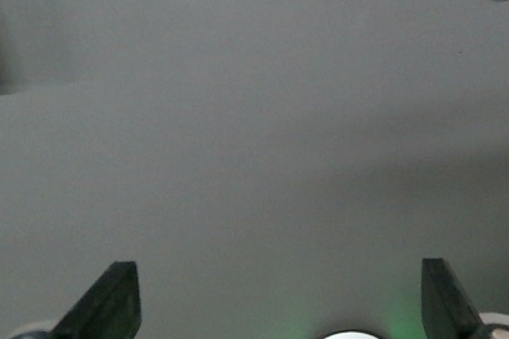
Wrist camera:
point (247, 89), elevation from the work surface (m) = 0.000
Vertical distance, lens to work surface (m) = 0.608
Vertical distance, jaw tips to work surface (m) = 0.461
